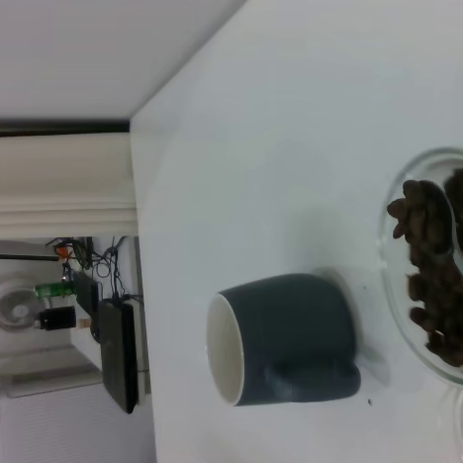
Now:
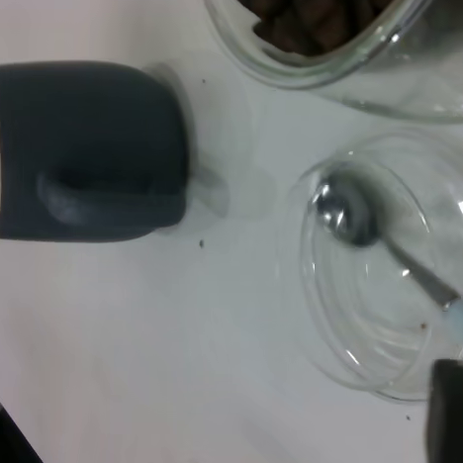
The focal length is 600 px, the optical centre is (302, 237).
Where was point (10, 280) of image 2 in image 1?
[196, 404]
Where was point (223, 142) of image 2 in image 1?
[382, 332]
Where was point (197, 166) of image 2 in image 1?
[362, 345]
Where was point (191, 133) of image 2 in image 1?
[357, 320]
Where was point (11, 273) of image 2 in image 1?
[197, 398]
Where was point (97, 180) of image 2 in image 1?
[300, 365]
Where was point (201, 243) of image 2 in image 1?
[369, 401]
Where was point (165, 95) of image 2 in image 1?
[337, 294]
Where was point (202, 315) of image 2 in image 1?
[371, 455]
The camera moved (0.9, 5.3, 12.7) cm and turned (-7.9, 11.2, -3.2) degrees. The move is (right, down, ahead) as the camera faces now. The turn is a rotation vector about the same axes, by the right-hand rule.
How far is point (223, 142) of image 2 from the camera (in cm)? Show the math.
Match in image 1: (382, 332)
Lens distortion: small
With the camera's turn undone = (382, 332) rotated by (7.9, -11.2, 3.2) degrees = (261, 249)
Disparity in y = 249 - 142 = 107 px
Pixels from centre = 249 - 237 = 12 px
Depth = (focal length * move down - pixels from centre * move ahead) / disparity = (600 * 5.3 - 12 * 12.7) / 107 = (3180 - 152.4) / 107 = 3027.6 / 107 = 28.3 cm
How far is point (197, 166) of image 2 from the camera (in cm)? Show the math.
Match in image 1: (362, 345)
Lens distortion: small
With the camera's turn undone = (362, 345) rotated by (7.9, -11.2, 3.2) degrees = (240, 261)
Disparity in y = 261 - 166 = 95 px
Pixels from centre = 261 - 237 = 24 px
Depth = (focal length * move down - pixels from centre * move ahead) / disparity = (600 * 5.3 - 24 * 12.7) / 95 = (3180 - 304.8) / 95 = 2875.2 / 95 = 30.3 cm
